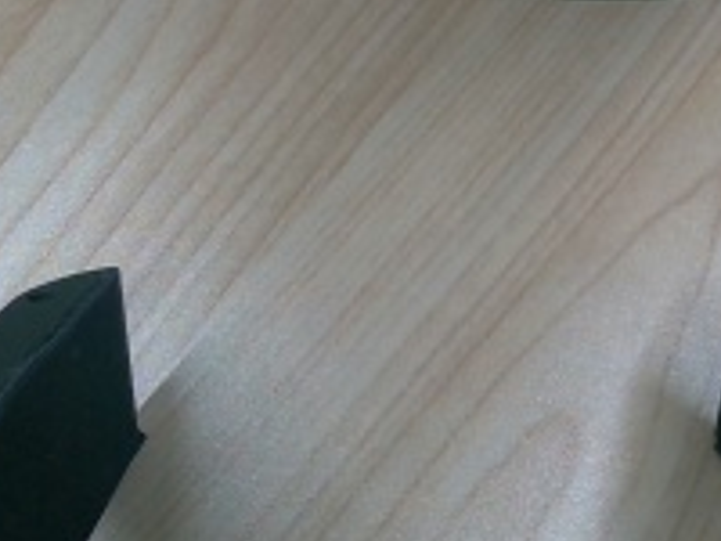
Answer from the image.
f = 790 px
Query: Which one is more distant from the lens: pixel column 160, row 308 or pixel column 37, row 34?
Result: pixel column 37, row 34
Query: How far does pixel column 207, row 153 sit from pixel column 160, row 308, in centimeters? Digits only.
Result: 2.7
Query: Which of pixel column 654, row 528 or pixel column 243, row 95 is the shorter distance from the camera?
Result: pixel column 654, row 528
Query: Tell me the distance from the camera to pixel column 704, row 247. (in centimeters) Digits only.
Result: 11.5
